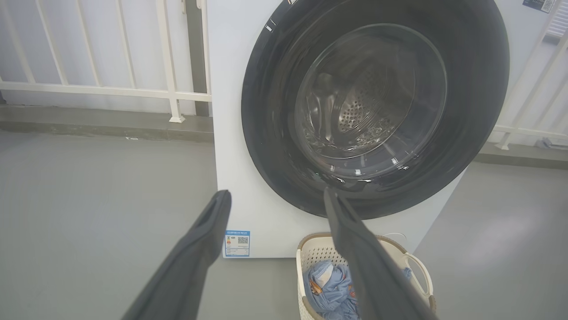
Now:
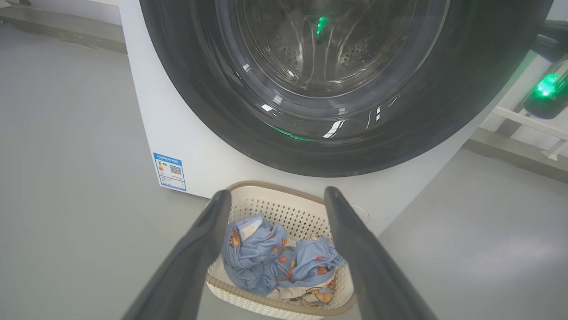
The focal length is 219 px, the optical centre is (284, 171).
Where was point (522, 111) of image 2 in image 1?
hidden
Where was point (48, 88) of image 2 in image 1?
[66, 187]
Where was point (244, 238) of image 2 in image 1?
[322, 284]
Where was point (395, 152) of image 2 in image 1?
[427, 189]
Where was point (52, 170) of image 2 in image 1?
[113, 269]
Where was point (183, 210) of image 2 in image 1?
[252, 275]
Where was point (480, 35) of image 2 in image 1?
[468, 112]
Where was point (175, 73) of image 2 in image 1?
[264, 168]
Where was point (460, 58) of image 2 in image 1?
[458, 126]
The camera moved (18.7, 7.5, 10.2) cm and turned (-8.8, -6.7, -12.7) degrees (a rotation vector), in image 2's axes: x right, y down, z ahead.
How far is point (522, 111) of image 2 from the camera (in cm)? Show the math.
Match in image 1: hidden, so can't triangulate
Estimated depth ≈ 115.6 cm
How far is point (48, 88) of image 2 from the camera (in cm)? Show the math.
Match in image 1: (66, 187)
Lens distortion: too large to triangulate
Estimated depth ≈ 79.1 cm
